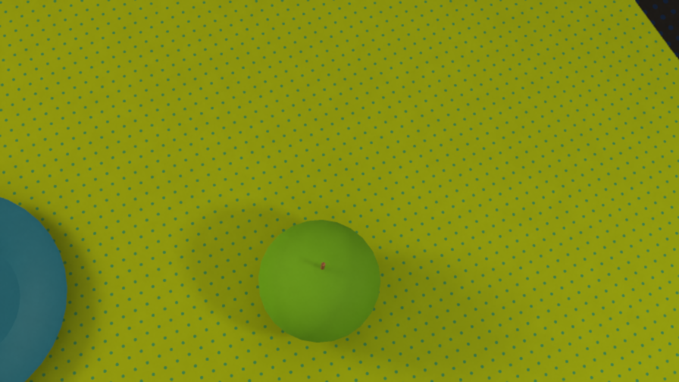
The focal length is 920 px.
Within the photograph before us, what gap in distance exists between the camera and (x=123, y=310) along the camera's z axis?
0.64m

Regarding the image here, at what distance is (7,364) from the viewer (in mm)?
610

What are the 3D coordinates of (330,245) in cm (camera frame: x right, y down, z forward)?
(-0.6, 3.5, 58.7)

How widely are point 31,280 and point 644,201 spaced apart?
1.475 feet

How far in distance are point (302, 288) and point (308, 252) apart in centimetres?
2.4

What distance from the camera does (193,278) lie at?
648 mm

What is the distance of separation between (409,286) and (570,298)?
4.62 inches

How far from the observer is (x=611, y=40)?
0.73 metres

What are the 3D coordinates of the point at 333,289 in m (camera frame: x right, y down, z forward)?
(-0.004, 0.062, 0.578)

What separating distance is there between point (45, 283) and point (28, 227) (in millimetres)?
42

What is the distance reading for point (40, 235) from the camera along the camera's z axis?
636mm

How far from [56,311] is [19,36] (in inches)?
8.61

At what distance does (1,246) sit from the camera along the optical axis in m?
0.64

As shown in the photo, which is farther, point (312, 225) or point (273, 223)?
point (273, 223)

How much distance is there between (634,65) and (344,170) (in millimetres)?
249

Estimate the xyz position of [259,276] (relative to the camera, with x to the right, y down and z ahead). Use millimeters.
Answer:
(-53, 56, 606)

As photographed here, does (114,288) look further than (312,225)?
Yes

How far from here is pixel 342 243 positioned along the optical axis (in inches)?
23.27

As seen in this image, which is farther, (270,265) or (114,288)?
(114,288)

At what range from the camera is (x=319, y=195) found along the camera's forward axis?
2.212ft

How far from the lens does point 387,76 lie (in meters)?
0.71
